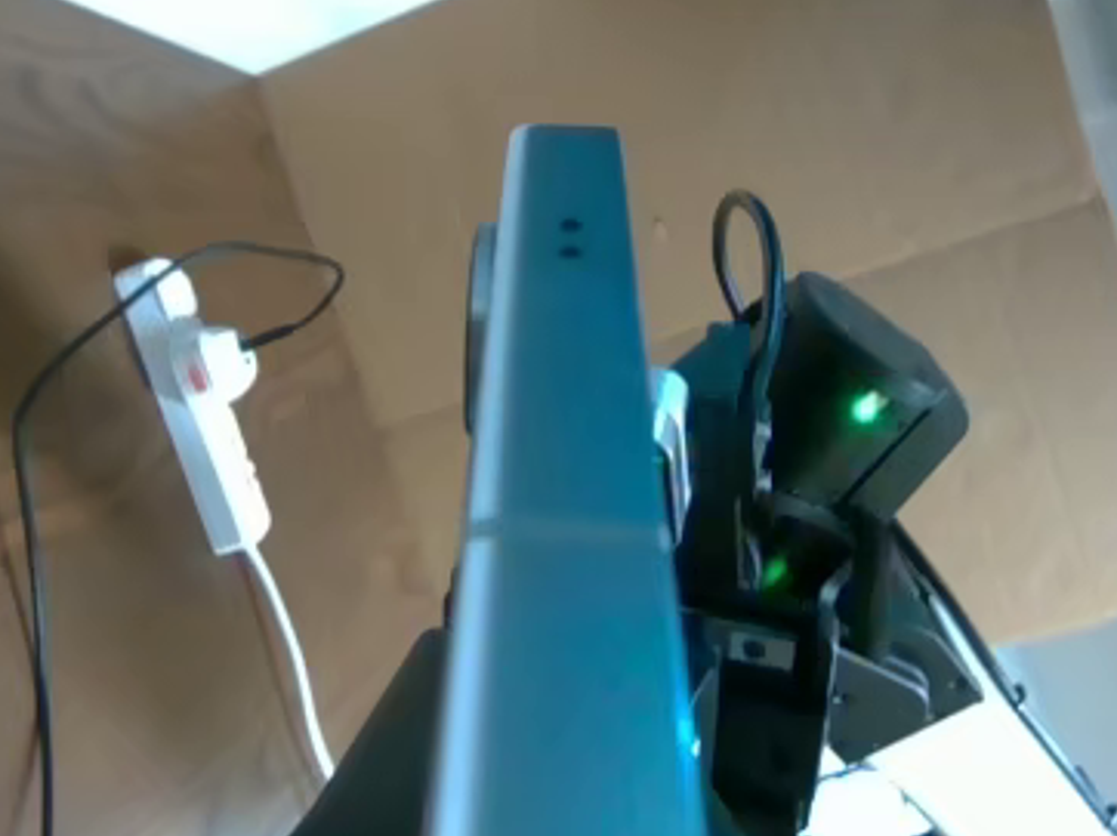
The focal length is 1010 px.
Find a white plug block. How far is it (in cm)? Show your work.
Position in the image: (199, 362)
Edges: (167, 279), (264, 532)
Span in pixels = √((264 − 167)² + (532 − 279)²) = 271 px
Physical span ≈ 19.0 cm
Depth = focal length × physical span ÷ span in pixels = 1010 × 19.0 ÷ 271 = 70.8 cm
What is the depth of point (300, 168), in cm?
110.4
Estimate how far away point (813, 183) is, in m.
1.007
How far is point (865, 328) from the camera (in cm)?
32.0
